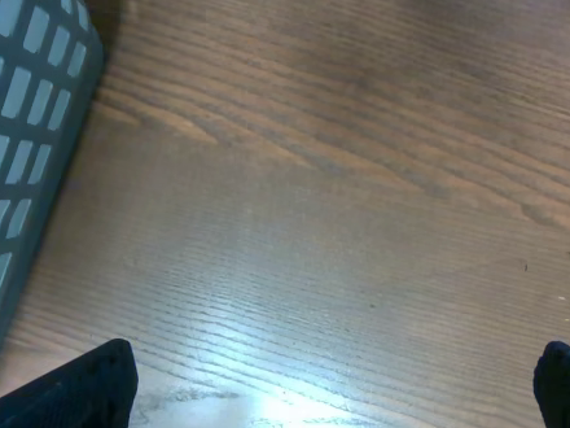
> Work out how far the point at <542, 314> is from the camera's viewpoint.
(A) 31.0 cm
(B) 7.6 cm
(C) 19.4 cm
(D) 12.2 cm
(A)
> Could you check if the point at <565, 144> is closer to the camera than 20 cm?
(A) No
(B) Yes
(A)
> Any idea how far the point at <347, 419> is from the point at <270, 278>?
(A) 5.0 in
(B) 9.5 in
(A)
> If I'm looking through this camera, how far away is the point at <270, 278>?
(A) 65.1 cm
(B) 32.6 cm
(B)
